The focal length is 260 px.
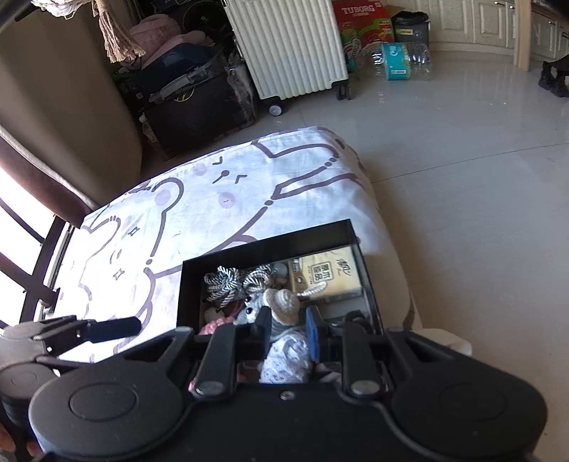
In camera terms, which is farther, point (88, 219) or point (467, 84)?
point (467, 84)

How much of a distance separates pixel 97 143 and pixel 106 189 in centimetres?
17.5

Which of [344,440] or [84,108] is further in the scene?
[84,108]

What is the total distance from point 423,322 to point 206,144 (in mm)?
914

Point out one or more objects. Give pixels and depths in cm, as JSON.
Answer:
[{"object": "grey crochet doll", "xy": [280, 301], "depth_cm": 25.2}, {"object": "yellow tissue pack", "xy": [329, 275], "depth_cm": 27.9}, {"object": "cartoon-bear sheet", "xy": [199, 199], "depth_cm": 46.6}, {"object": "black box", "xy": [213, 261], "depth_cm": 29.5}]

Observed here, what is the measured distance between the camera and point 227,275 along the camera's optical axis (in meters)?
0.287

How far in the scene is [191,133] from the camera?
2.840 feet

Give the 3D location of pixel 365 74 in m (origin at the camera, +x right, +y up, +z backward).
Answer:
(0.329, 0.761, -0.958)

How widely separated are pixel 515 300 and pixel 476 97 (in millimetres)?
832

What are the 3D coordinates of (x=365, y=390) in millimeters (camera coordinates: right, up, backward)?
(17, -33, -53)

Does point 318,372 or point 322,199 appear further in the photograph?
point 322,199

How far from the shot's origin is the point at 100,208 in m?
0.590

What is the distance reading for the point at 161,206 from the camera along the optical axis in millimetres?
492

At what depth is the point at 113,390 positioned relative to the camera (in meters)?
0.046

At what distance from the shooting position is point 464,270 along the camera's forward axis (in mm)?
432

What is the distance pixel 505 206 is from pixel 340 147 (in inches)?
16.65

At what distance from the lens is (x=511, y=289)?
1.235 feet

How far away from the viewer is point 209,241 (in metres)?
0.392
